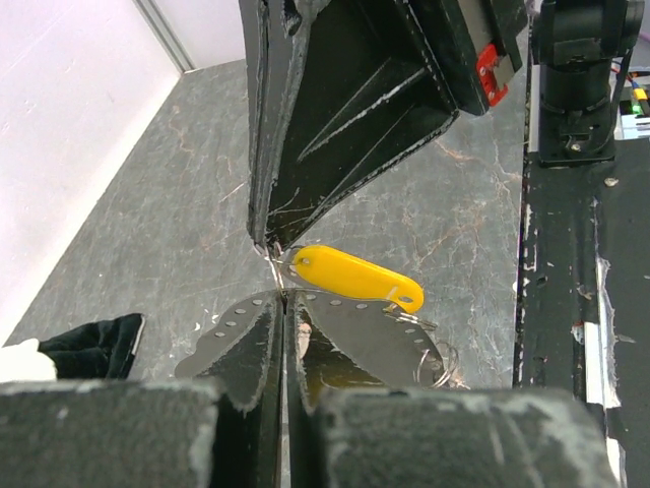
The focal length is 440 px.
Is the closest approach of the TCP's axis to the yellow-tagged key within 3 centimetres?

yep

